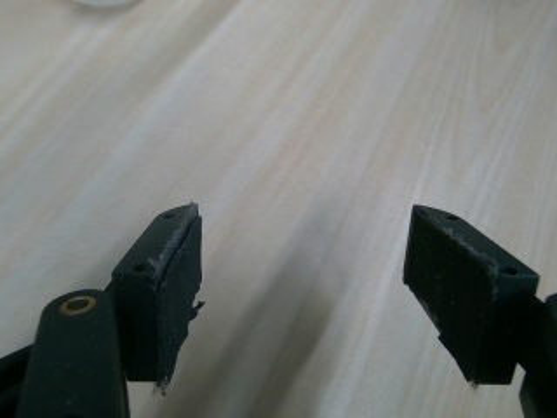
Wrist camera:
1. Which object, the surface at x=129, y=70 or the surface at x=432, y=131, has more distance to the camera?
the surface at x=432, y=131
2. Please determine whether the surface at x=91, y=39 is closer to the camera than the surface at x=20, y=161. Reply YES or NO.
NO
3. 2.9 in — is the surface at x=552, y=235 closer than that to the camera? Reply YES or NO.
NO
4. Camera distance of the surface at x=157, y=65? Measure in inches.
5.7 in
